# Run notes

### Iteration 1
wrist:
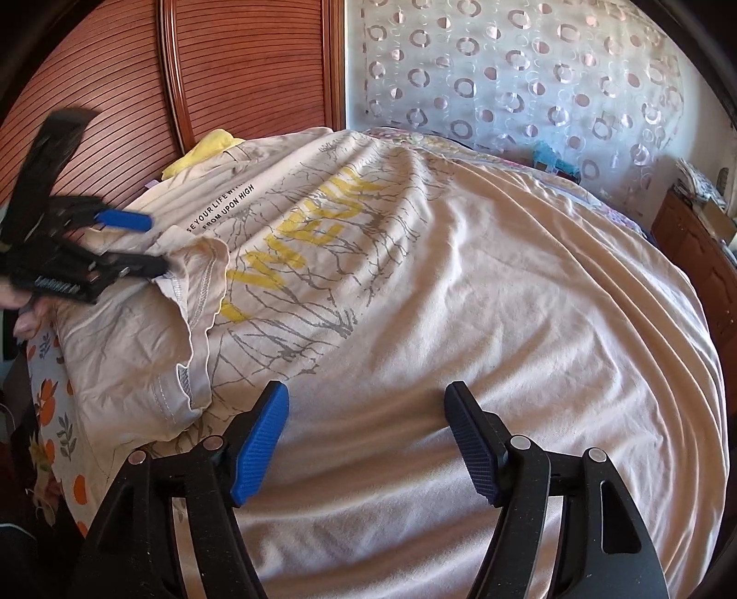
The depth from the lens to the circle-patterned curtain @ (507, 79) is 1.326 m.
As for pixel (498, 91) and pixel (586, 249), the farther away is pixel (498, 91).

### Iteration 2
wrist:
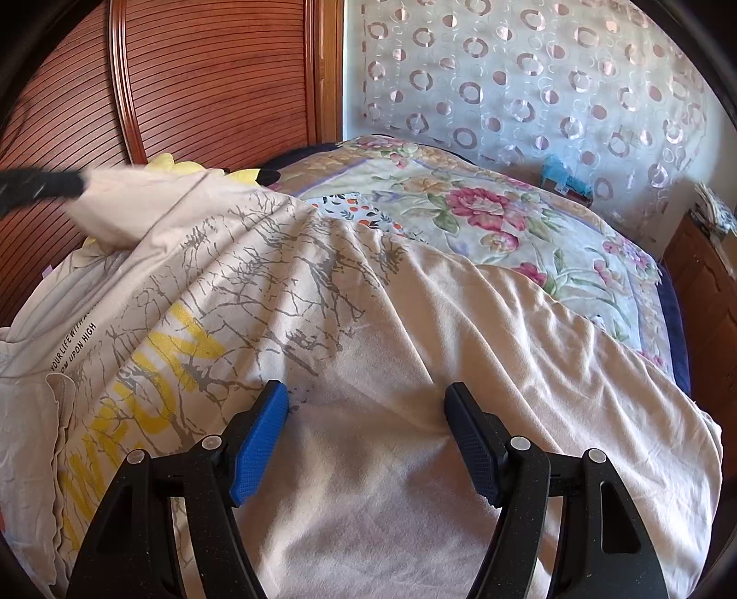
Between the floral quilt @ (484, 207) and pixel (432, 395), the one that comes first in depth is pixel (432, 395).

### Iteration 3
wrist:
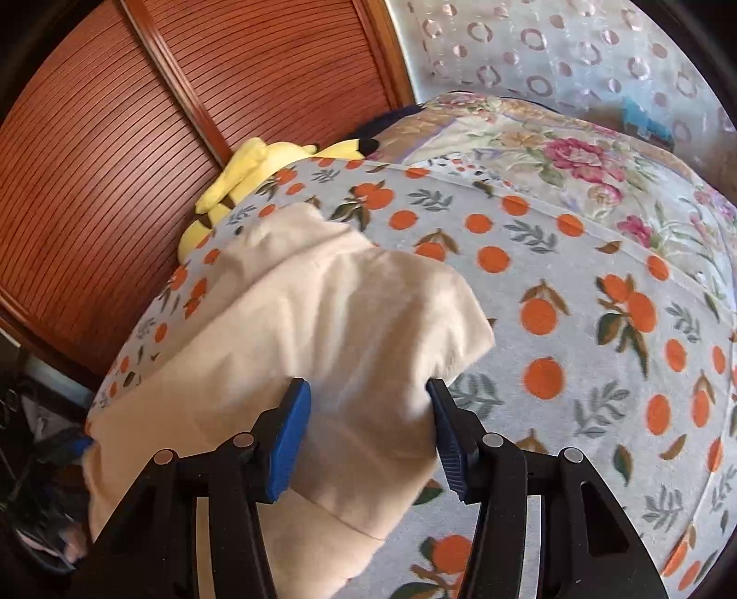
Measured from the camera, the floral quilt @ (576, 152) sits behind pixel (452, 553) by 0.401 m.
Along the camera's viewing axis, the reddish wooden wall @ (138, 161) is 0.414 m out.
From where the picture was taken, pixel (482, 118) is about 0.680 m away.
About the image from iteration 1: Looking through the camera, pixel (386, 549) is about 0.079 m away.
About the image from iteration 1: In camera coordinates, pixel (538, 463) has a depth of 0.062 m.
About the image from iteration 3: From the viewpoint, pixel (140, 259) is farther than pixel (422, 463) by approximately 0.397 m.
